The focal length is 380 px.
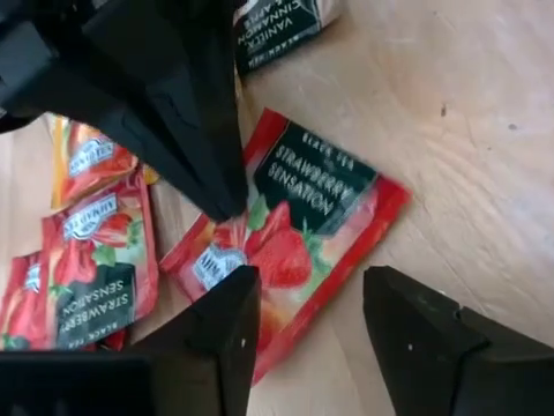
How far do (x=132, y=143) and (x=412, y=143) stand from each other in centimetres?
9.2

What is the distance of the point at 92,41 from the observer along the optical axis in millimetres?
113

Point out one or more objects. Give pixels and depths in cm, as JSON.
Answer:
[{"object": "red strawberry tea sachet", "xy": [308, 220], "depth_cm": 11.2}]

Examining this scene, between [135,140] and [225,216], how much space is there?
1.61 inches

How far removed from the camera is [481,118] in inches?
3.72

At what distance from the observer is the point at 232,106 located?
0.449ft

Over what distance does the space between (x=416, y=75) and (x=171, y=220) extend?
99mm

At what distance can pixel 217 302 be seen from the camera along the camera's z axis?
0.077 m

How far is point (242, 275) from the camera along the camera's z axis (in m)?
0.093

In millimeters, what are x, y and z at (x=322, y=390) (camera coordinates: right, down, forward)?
(12, 48, 98)

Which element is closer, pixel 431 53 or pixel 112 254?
pixel 431 53

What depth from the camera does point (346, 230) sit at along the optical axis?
0.105 metres

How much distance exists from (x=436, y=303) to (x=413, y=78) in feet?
0.210

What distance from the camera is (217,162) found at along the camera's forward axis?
0.423 feet

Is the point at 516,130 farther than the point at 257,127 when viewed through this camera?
No

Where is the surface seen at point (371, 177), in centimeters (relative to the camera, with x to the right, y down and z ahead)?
(2.6, -0.9, 10.5)

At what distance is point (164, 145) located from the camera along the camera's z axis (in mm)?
130

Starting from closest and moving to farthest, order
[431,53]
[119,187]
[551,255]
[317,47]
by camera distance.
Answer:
[551,255], [431,53], [317,47], [119,187]
